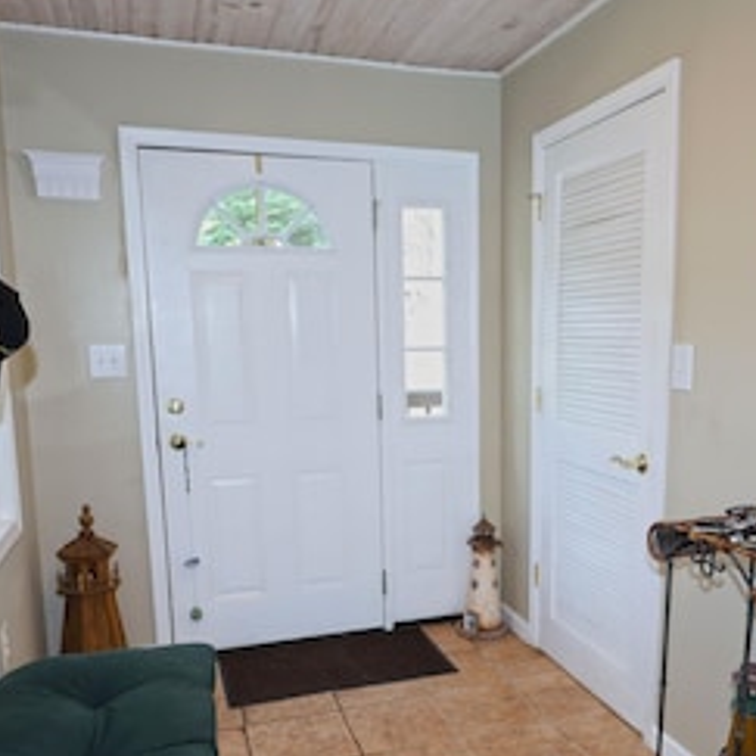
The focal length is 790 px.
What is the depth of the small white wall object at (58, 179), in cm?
289.8
